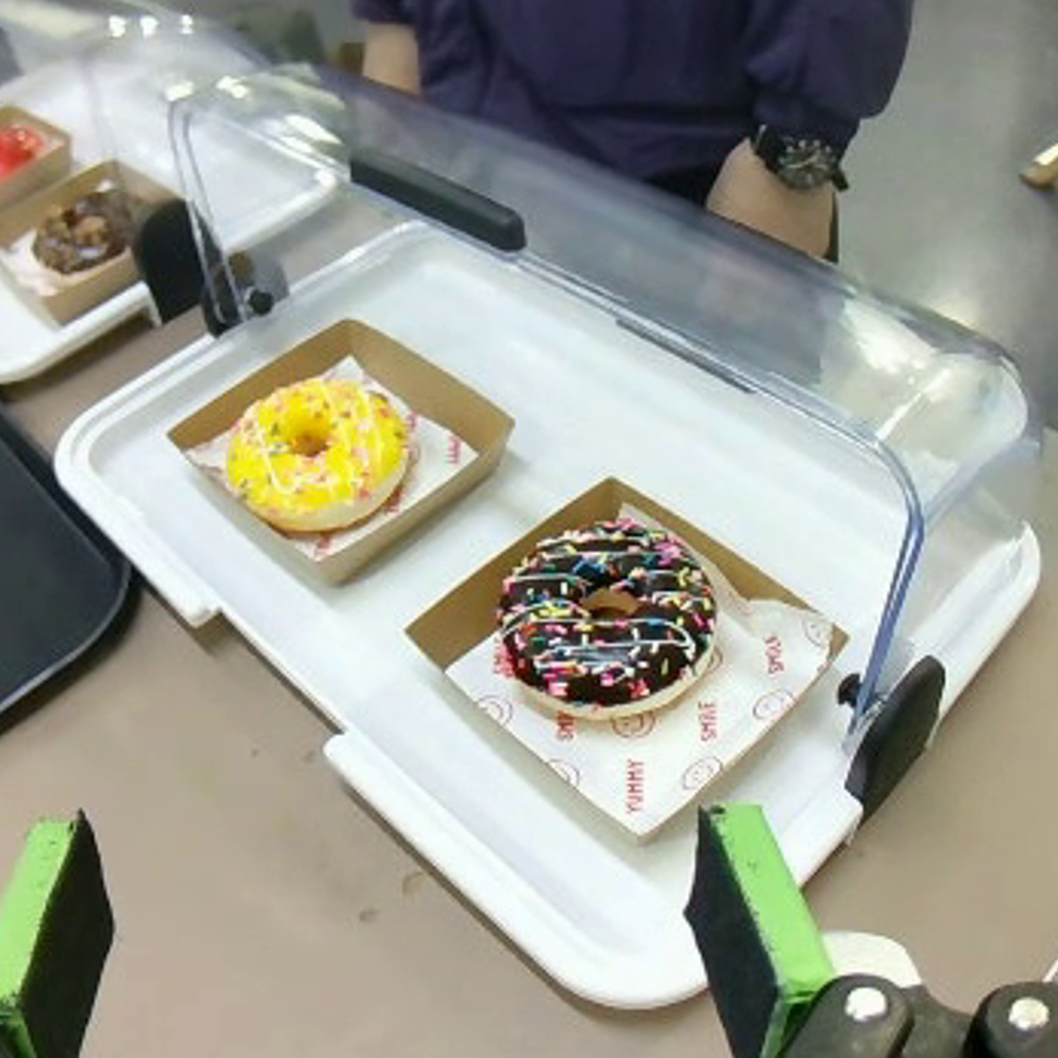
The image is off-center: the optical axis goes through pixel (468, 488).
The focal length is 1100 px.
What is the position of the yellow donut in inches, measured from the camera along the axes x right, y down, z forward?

(-2.9, -0.7, 22.0)

